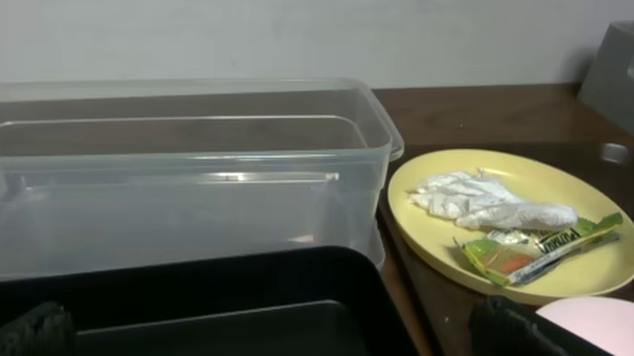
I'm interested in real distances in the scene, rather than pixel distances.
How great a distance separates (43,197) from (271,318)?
162 mm

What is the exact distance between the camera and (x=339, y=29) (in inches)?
22.79

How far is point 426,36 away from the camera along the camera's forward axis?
60.7 centimetres

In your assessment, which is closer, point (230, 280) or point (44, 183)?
point (44, 183)

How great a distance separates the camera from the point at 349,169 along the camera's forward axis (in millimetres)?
286

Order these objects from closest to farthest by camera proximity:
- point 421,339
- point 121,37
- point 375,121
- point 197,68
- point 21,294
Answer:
point 21,294 → point 421,339 → point 375,121 → point 121,37 → point 197,68

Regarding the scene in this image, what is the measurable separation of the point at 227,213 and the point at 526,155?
34.4cm

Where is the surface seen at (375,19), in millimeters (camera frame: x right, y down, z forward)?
(71, -199, 581)

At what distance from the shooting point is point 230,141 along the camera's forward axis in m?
0.410

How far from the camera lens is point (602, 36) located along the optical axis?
65.8 cm

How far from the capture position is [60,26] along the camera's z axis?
0.506m

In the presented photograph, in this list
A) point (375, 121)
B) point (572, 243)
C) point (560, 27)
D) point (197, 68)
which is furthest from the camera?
point (560, 27)

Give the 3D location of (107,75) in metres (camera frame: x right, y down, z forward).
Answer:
(-0.264, -0.128, 0.549)

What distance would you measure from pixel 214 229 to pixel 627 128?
1.681 ft

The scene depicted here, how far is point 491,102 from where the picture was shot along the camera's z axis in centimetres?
61.5

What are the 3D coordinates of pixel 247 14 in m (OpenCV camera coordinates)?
(-0.085, -0.198, 0.547)

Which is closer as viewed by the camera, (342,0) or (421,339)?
(421,339)

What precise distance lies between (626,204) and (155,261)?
40.6 centimetres

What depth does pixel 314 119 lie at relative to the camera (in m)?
0.403

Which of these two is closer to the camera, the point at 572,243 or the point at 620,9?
the point at 572,243

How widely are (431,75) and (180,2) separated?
13.50 inches

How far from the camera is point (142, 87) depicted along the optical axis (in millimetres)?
371

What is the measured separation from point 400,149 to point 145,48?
387 mm
